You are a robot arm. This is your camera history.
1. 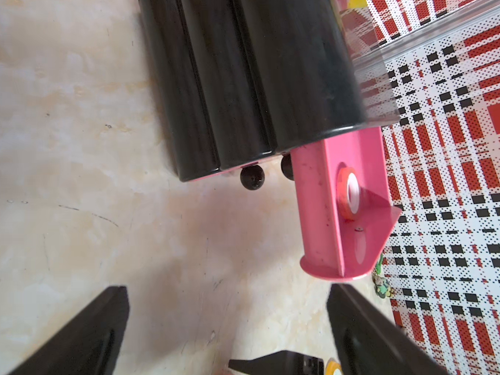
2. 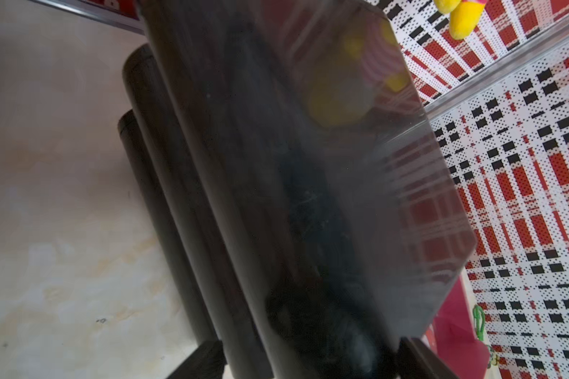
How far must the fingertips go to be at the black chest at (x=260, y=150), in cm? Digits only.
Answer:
7.6
